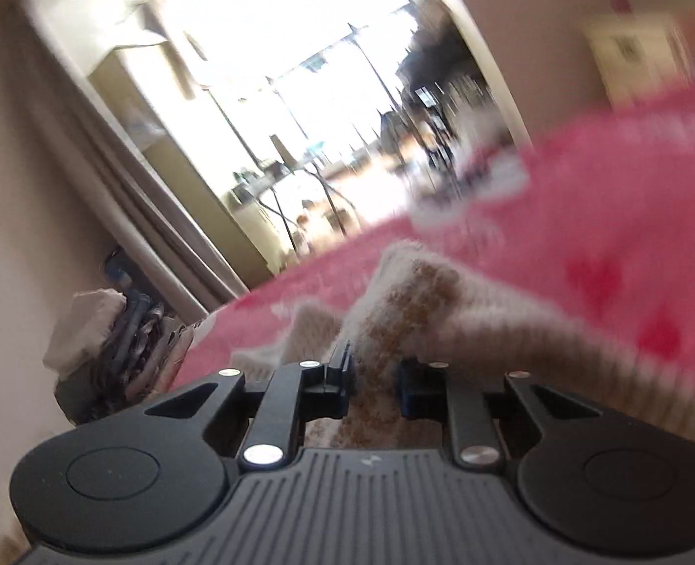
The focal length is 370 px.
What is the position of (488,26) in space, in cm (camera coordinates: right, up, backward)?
(51.0, 96.6, -105.7)

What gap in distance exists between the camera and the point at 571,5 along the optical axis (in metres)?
0.884

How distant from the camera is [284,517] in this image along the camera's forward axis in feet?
0.151

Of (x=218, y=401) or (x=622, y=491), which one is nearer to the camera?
(x=622, y=491)

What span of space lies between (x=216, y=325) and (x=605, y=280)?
58.8cm

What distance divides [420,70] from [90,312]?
66.82 inches

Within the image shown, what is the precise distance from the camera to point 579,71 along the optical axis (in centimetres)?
101.6

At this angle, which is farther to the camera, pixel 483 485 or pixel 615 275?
pixel 615 275

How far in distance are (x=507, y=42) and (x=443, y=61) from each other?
462mm

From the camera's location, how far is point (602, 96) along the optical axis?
3.381 ft

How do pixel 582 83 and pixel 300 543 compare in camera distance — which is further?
pixel 582 83

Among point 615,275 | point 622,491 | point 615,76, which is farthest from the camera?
point 615,76

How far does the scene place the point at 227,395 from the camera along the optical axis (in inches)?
3.12

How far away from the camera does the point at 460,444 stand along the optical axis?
0.203ft

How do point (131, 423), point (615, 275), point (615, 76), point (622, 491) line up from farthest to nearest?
point (615, 76) → point (615, 275) → point (131, 423) → point (622, 491)

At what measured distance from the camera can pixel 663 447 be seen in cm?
4.6

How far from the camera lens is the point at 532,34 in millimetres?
1014

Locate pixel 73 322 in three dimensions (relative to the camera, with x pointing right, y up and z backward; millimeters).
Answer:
(-519, -73, -548)

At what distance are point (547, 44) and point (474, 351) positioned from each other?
4.777ft

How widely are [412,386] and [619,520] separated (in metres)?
0.064

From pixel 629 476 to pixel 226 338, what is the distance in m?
0.564

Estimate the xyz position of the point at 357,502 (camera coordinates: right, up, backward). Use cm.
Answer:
(0.1, -3.4, -4.9)

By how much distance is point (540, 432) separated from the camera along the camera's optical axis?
62 millimetres
